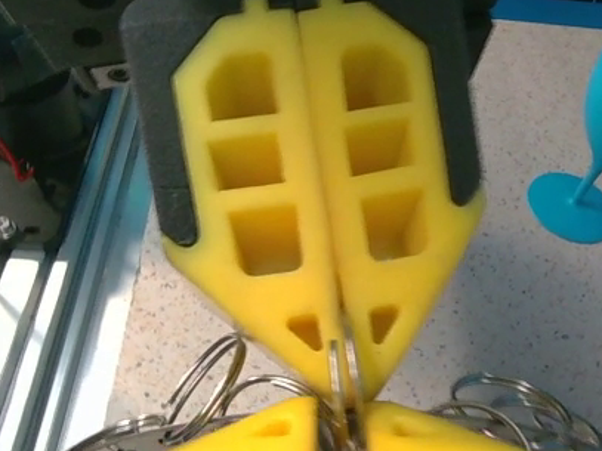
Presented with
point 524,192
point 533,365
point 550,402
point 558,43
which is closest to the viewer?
point 550,402

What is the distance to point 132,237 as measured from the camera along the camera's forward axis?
1.389ft

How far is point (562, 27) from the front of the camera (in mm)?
639

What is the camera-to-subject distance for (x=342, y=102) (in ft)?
0.289

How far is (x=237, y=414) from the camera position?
0.342 m

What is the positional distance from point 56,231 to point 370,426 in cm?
37.2

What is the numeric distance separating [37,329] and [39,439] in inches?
2.77

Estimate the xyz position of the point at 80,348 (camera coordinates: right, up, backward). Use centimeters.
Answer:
(-13.6, -7.6, -36.8)

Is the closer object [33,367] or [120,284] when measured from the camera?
[33,367]

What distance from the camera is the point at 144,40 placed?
0.291 feet

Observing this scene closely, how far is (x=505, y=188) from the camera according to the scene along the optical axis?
47.7 cm

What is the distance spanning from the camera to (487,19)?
13.5 centimetres

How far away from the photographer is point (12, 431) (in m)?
0.334

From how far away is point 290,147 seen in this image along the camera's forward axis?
8.8cm

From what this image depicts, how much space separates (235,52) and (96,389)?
0.312 m

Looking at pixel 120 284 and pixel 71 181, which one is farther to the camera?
pixel 71 181

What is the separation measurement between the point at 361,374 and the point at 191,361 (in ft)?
0.954

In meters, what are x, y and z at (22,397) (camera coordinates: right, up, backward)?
(-0.161, -0.100, -0.346)

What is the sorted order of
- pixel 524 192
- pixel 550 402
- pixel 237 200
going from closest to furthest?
pixel 237 200 < pixel 550 402 < pixel 524 192

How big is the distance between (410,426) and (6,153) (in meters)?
0.405

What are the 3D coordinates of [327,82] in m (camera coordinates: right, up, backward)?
(0.004, 0.022, -0.088)

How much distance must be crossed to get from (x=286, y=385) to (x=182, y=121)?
0.927ft

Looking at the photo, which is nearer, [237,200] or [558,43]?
[237,200]
